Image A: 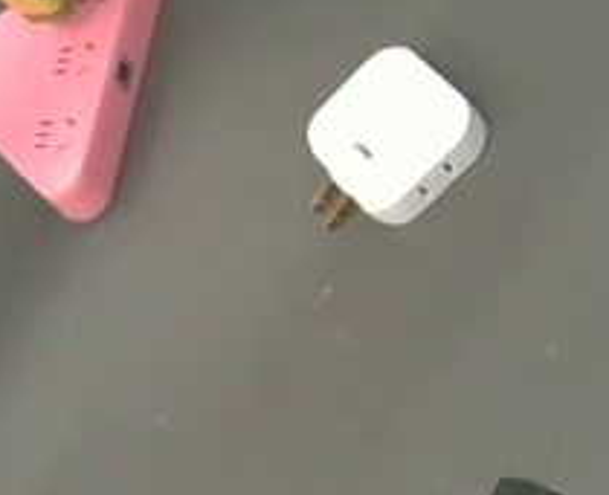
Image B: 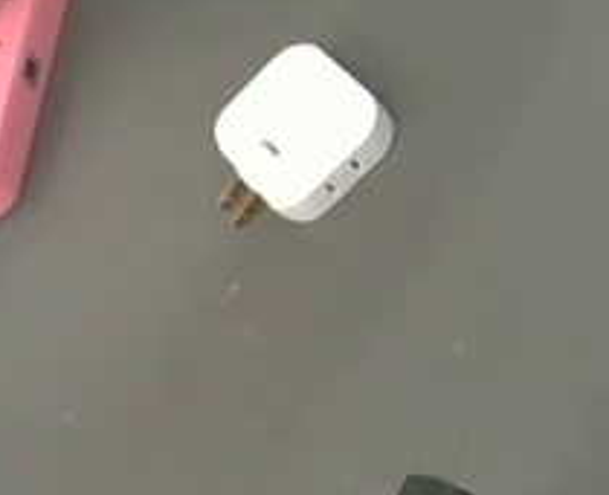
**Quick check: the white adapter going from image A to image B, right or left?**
left

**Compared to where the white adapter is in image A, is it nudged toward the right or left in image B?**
left

